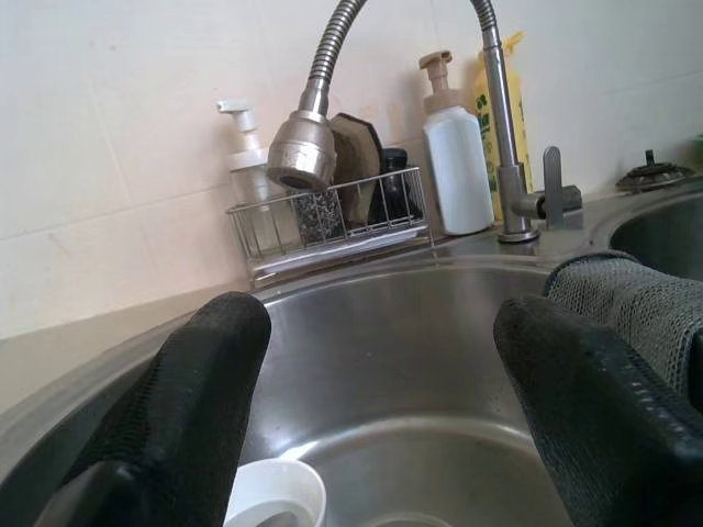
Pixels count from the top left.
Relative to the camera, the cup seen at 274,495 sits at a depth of 367 mm.
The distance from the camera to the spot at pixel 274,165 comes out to 259 mm.
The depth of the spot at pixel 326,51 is 291 mm.
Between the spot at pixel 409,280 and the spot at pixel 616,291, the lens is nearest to the spot at pixel 616,291.
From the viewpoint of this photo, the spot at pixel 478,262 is 416 mm away.
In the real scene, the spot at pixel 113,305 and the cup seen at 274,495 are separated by 301 mm, point to point.
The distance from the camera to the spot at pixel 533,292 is 362 mm.
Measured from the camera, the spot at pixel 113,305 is 521 mm away.
